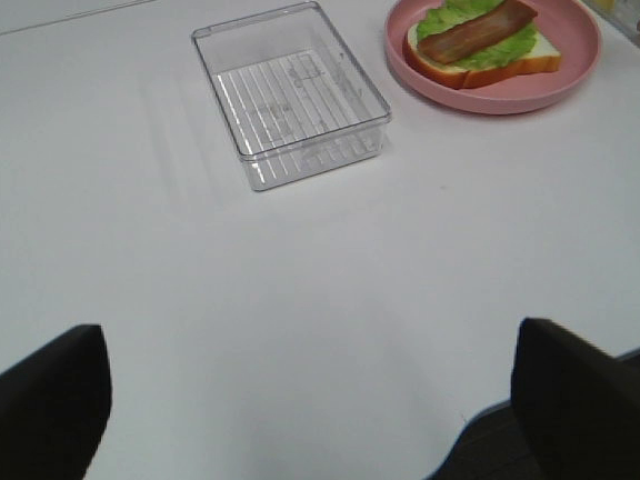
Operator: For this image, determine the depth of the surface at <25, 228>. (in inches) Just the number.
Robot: 17.8
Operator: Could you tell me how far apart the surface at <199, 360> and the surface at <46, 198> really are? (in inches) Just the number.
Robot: 8.4
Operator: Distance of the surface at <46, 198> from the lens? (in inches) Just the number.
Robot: 18.5
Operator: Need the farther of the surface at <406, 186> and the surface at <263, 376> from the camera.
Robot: surface at <406, 186>
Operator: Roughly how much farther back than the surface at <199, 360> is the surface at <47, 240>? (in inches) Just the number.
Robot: 2.5
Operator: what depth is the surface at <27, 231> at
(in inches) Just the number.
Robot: 17.7
